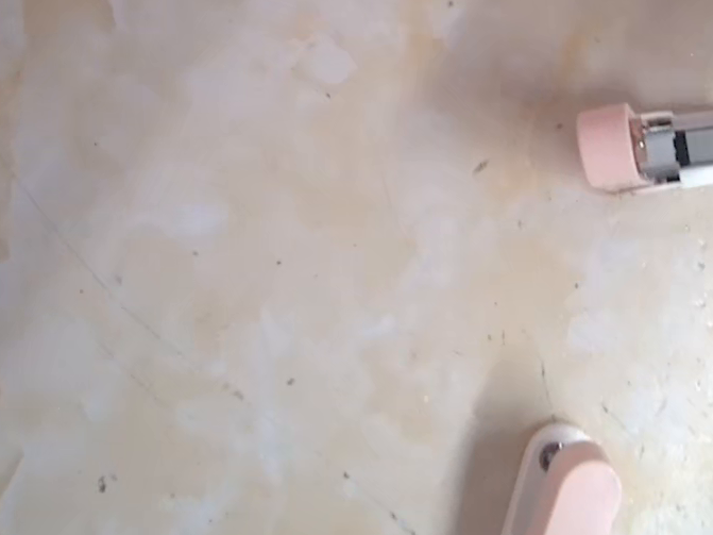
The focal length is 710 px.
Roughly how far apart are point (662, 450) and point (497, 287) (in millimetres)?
88

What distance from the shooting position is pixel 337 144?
10.32 inches

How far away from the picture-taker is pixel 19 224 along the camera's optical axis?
0.857ft

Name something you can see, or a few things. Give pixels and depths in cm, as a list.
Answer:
- stapler (662, 149): 24.1 cm

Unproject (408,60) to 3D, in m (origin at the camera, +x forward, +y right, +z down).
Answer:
(0.262, 0.020, -0.070)

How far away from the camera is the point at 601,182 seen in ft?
0.82

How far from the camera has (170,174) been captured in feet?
0.86

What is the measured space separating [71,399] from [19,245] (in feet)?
0.15

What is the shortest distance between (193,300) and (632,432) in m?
0.16

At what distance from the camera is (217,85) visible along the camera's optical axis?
0.26m

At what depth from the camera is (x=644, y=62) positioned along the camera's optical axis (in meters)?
0.26

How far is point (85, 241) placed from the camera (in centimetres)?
26.1

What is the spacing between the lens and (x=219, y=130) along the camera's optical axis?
0.858 ft

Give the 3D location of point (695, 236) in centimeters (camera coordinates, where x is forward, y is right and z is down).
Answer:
(26.4, 13.4, -1.0)

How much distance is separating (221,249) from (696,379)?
179mm
